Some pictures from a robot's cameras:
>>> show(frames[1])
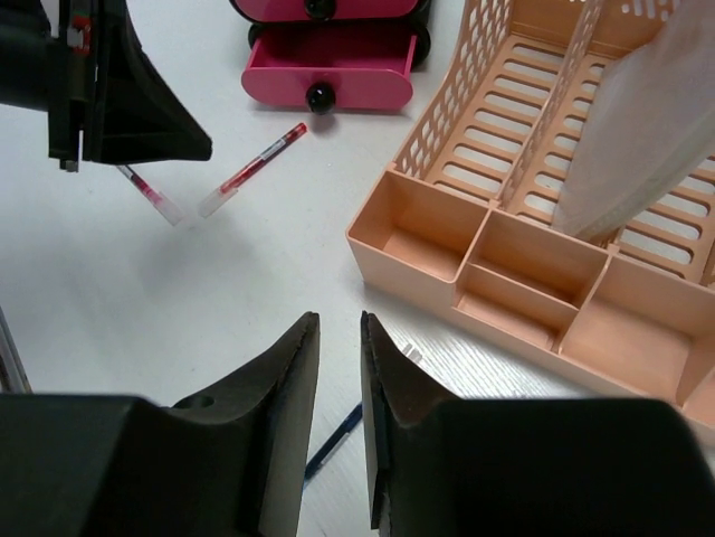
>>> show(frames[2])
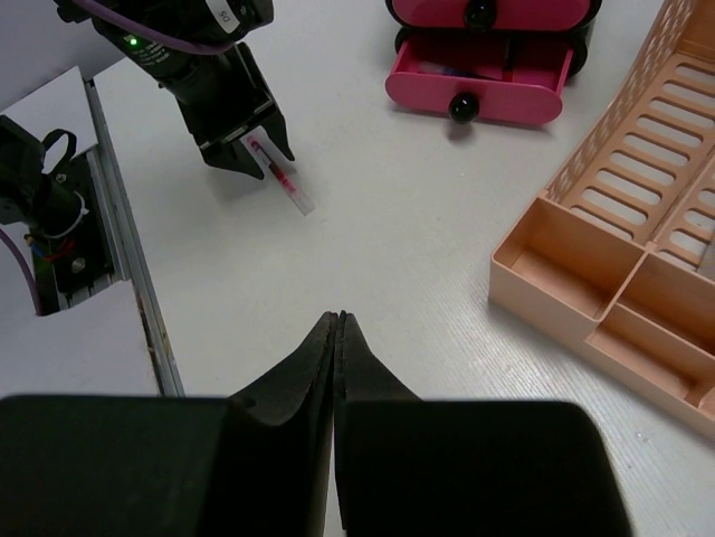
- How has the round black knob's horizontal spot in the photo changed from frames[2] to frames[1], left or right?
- left
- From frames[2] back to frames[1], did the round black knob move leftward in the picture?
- yes
